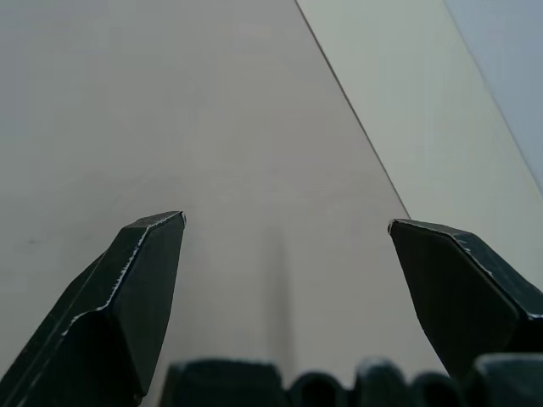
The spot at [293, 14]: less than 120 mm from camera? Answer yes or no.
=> No
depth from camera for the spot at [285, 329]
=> 168 mm
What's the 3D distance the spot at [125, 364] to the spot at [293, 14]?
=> 251 mm
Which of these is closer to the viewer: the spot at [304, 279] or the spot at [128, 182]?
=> The spot at [128, 182]
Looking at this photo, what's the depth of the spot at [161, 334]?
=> 79 mm
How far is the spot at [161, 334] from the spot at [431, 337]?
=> 64 mm
